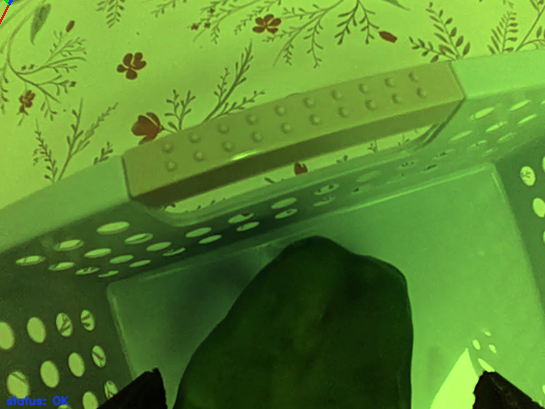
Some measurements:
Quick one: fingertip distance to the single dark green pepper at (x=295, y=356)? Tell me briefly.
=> The single dark green pepper at (x=295, y=356) is located 1.8 cm from the end effector's fingertips.
